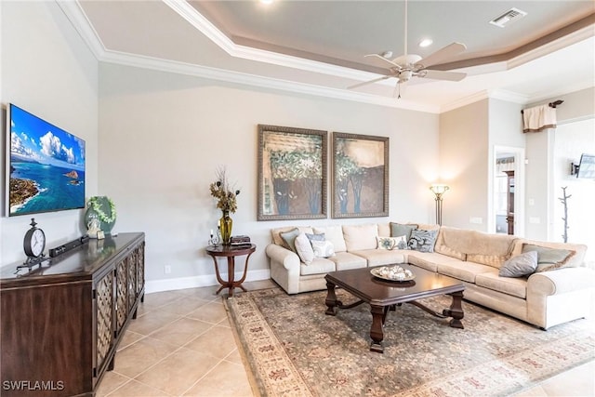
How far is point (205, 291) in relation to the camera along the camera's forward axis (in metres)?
3.93

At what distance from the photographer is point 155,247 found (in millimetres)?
3889

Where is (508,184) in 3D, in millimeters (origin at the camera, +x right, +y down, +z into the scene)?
(5759, -381, 7527)

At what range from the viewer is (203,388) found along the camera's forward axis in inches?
78.8

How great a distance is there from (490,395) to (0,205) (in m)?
3.58

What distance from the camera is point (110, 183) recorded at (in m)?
3.69

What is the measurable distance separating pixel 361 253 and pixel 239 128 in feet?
9.14

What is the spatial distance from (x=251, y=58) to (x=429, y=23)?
228 cm

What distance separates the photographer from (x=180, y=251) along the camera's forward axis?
4016 mm

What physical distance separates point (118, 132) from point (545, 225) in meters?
7.16

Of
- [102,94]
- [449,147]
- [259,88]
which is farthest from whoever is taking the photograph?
[449,147]

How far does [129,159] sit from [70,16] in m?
1.64

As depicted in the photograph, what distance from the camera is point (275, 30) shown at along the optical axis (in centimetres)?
350

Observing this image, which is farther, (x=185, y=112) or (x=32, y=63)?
(x=185, y=112)

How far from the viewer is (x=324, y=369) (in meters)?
2.18

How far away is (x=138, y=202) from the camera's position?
3805 millimetres

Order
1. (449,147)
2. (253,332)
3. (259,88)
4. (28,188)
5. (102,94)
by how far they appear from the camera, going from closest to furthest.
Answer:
1. (28,188)
2. (253,332)
3. (102,94)
4. (259,88)
5. (449,147)

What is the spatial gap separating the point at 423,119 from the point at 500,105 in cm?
131

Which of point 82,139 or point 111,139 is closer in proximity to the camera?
point 82,139

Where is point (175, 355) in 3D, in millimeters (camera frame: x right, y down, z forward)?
(-1071, 1376, 2410)

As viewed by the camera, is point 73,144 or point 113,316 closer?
point 113,316

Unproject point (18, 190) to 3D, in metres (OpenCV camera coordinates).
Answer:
(-1.94, -0.06, 1.92)

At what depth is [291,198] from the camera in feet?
15.2
